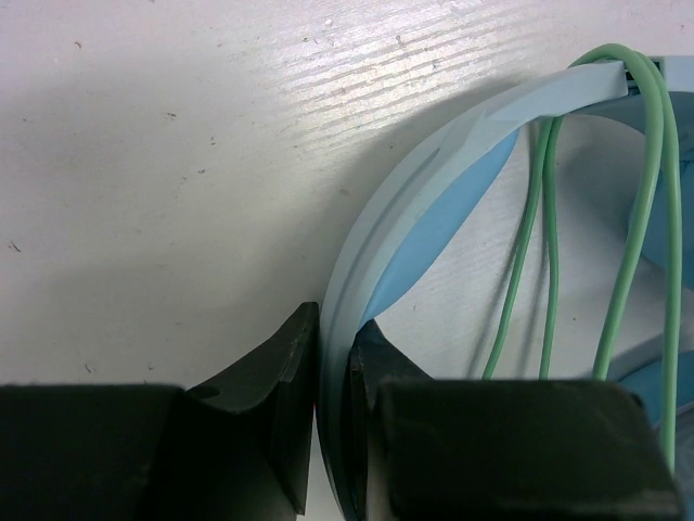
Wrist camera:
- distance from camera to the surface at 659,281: 18.4 cm.
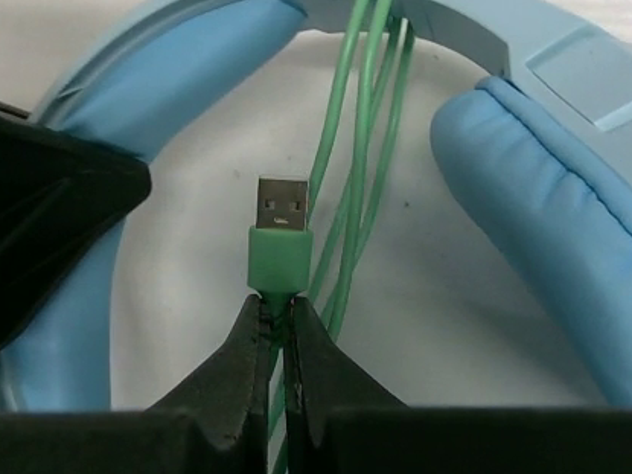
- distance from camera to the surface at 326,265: 20.8 cm.
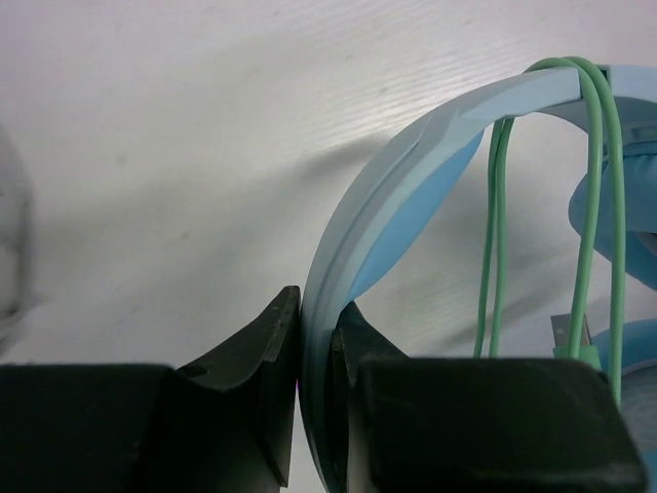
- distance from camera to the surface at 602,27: 25.1 cm.
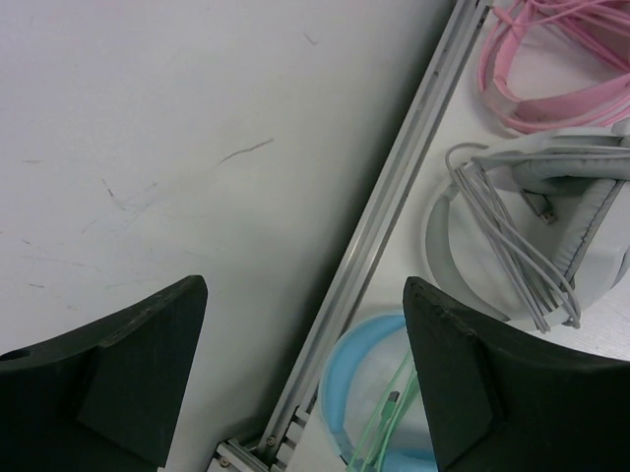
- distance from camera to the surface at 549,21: 39.4 cm.
